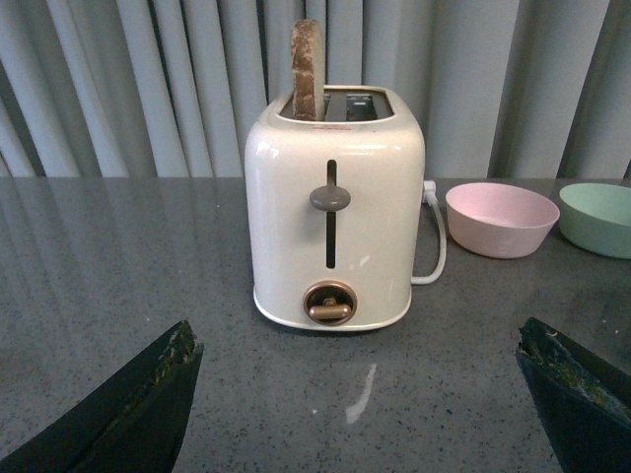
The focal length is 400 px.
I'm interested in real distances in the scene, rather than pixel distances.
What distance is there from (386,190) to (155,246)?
0.981 feet

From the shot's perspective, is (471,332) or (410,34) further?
(410,34)

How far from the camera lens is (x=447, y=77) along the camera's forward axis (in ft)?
1.86

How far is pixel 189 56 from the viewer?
0.55m

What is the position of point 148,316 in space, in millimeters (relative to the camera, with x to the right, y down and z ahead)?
(-145, 65, 340)

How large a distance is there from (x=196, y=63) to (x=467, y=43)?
14.76 inches

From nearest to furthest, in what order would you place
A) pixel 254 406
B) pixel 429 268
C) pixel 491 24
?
pixel 254 406
pixel 429 268
pixel 491 24

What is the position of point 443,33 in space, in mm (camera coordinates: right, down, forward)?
(180, -294, 549)

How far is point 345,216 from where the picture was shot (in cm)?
25.6

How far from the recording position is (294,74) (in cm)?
30.3

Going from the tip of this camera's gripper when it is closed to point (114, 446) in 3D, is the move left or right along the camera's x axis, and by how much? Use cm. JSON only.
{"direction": "left", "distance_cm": 4.3}

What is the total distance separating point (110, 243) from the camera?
1.481 ft

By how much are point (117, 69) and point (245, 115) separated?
0.20m

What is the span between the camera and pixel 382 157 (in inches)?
9.66

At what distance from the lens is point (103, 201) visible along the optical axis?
1.817 feet

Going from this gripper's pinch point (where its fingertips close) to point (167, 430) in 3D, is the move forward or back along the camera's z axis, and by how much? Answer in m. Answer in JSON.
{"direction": "back", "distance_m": 0.020}

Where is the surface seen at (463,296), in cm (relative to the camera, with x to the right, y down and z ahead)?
(13.7, 5.0, 36.2)

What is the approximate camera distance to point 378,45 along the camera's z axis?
53.1 centimetres

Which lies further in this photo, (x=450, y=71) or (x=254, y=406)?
(x=450, y=71)

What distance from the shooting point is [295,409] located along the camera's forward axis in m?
0.26

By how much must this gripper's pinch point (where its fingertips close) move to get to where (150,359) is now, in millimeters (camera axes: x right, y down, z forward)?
(-43, 3, -20)

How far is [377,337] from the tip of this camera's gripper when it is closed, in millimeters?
225

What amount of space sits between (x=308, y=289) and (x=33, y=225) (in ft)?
1.37

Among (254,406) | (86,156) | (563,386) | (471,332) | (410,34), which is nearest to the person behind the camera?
(563,386)

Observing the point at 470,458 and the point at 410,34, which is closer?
the point at 470,458

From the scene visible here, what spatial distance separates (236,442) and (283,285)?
4.19 inches

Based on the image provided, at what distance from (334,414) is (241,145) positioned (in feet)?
1.53
